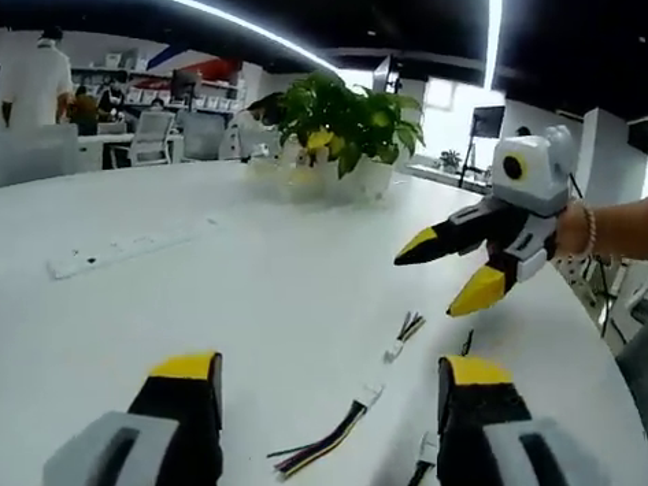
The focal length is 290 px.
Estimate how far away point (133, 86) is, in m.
4.034
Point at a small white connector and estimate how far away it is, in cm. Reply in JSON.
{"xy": [428, 452], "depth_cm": 12.3}
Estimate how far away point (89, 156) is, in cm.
184.0
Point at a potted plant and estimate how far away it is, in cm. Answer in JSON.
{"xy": [348, 129], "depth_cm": 63.0}
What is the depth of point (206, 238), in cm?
36.6
